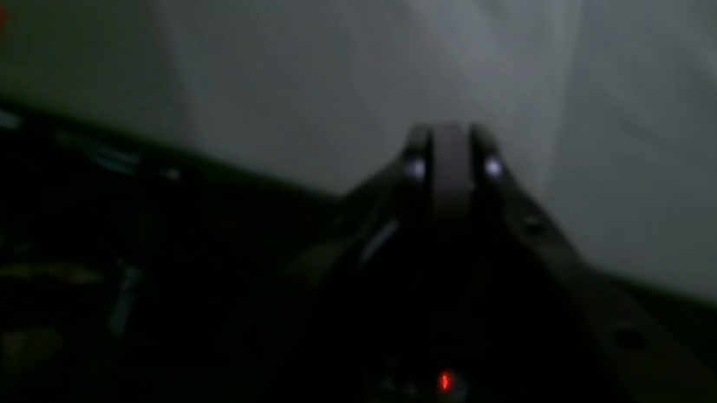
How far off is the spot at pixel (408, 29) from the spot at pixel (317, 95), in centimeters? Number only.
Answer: 5.9
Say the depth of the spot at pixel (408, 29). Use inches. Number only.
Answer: 9.6
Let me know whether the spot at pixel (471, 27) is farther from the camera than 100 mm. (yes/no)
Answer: Yes.
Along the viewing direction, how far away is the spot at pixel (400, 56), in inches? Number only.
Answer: 9.5
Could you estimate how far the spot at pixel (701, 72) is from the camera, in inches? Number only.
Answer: 8.6
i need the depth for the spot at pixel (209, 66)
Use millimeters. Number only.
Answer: 254
